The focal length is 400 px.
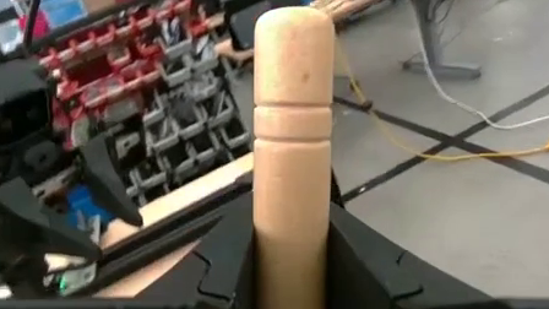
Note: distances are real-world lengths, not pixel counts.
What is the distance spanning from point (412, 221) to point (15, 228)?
5.573 feet

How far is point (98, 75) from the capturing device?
6.526ft

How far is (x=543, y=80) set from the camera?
2.40 metres

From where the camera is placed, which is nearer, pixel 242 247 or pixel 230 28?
pixel 242 247

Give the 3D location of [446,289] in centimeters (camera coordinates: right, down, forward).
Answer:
(2.5, 2.0, 6.1)

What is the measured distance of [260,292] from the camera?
0.09 metres

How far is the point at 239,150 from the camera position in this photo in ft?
7.53

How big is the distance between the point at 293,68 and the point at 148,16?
6.790 feet

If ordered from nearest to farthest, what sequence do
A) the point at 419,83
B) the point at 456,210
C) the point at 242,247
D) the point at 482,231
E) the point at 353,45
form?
1. the point at 242,247
2. the point at 482,231
3. the point at 456,210
4. the point at 419,83
5. the point at 353,45

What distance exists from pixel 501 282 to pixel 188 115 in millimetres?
1604

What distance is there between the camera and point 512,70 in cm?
263.7

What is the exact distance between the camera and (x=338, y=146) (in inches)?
100.34

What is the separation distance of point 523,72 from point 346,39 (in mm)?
2385

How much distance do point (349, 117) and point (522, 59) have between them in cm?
117.1

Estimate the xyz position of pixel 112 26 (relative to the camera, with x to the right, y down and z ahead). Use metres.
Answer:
(-0.814, -0.641, 1.907)

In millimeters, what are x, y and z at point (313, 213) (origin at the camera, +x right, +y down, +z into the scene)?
(8, 13, 86)

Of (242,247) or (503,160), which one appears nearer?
(242,247)

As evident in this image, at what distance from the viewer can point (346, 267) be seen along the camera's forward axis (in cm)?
7.7

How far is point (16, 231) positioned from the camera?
24.5 centimetres

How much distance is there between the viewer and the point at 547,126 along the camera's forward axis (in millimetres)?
2017

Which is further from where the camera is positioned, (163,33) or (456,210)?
(163,33)

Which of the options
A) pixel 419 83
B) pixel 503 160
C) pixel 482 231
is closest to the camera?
pixel 482 231

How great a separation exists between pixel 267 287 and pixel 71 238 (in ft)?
0.64
